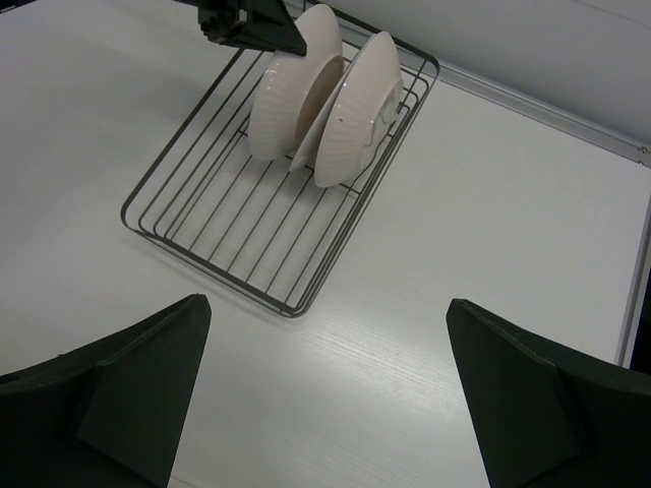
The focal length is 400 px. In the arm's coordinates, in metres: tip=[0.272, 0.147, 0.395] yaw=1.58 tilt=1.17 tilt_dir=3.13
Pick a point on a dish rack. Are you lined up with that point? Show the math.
Dish rack: at (254, 224)
Where the gripper would land if lowered straight down: (315, 359)
Gap right in the picture: about -0.089 m
Gap up in the picture: about 0.189 m
Picture right, in the arm's axes = (cos(yaw), sin(yaw)) = (cos(1.58), sin(1.58)) = (-0.009, 1.000)
Picture up, in the arm's axes = (-sin(yaw), cos(yaw)) = (-1.000, -0.009)
Move = gap right * picture right + gap up * picture up = -0.089 * (-0.009, 1.000) + 0.189 * (-1.000, -0.009) = (-0.188, -0.091) m
New position = tip + move = (0.272, 0.147) + (-0.188, -0.091) = (0.084, 0.056) m
Distance to move = sqrt((-0.188)^2 + (-0.091)^2) = 0.209 m
Lined up (within 0.02 m)? 0.209 >= 0.02, so no
